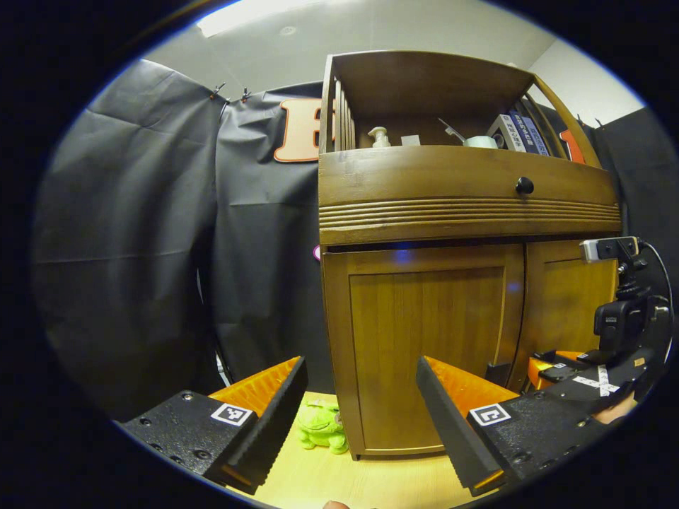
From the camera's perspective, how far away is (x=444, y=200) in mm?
249

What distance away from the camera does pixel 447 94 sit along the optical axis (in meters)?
0.471

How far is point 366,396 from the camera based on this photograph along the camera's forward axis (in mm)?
283

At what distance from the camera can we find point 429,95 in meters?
0.493

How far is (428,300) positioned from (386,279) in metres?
0.062

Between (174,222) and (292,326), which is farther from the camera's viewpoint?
(292,326)

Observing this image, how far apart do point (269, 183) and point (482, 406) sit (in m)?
0.722

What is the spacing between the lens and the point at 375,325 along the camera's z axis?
0.279 meters

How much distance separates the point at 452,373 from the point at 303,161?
731 millimetres

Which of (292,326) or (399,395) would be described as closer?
(399,395)

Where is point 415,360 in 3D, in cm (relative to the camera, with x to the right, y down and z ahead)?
(10.1, 16.8, 26.8)

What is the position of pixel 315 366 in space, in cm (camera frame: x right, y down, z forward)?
(-8.8, 41.6, 65.8)

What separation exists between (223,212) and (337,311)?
0.496 meters

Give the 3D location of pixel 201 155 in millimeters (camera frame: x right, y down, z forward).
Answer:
(-429, -338, 533)

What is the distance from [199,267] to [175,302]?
14.3 cm

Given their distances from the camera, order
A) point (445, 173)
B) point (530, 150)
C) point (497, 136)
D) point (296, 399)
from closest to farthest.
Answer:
point (296, 399) < point (445, 173) < point (530, 150) < point (497, 136)

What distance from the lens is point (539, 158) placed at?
0.213m

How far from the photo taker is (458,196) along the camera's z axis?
0.245 metres

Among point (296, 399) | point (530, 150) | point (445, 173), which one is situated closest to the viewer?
point (296, 399)

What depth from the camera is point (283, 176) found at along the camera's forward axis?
2.145 feet

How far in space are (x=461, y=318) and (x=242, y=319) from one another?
22.09 inches

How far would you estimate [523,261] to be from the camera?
23.3cm
